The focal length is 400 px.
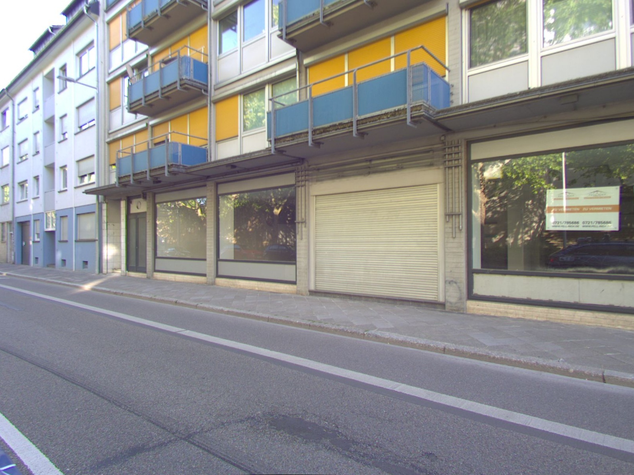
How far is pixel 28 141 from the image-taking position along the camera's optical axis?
83.3 feet

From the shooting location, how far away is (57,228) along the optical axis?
21.8 meters

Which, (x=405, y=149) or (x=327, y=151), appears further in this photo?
(x=327, y=151)

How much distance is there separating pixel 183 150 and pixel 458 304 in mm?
9134

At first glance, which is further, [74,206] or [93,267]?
[74,206]

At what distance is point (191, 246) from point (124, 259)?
9.83 ft

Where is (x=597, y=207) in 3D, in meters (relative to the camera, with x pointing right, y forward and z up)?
(4.60, 6.85, 0.49)

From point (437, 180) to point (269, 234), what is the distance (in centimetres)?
1321

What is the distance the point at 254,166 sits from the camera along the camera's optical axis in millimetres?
11450

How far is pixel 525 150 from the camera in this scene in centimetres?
747

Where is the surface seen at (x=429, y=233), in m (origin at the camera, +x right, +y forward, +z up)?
(2.36, 8.55, 0.09)

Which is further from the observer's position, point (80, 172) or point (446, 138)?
point (80, 172)

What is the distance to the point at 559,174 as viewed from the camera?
481 inches

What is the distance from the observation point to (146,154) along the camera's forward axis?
1285cm

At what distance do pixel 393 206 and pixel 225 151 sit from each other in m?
6.29

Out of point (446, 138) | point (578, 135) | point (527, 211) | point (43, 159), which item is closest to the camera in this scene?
point (578, 135)

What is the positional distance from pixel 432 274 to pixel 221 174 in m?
7.39

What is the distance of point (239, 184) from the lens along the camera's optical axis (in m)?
12.2

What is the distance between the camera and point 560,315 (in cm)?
709

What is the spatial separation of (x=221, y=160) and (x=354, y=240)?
18.7 ft

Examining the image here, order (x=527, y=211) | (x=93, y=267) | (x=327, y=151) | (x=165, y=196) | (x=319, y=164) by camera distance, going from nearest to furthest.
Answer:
(x=327, y=151), (x=319, y=164), (x=527, y=211), (x=165, y=196), (x=93, y=267)

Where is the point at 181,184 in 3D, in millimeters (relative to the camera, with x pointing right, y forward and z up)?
(-4855, 13850, 1851)

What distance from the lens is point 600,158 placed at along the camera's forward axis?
792 cm
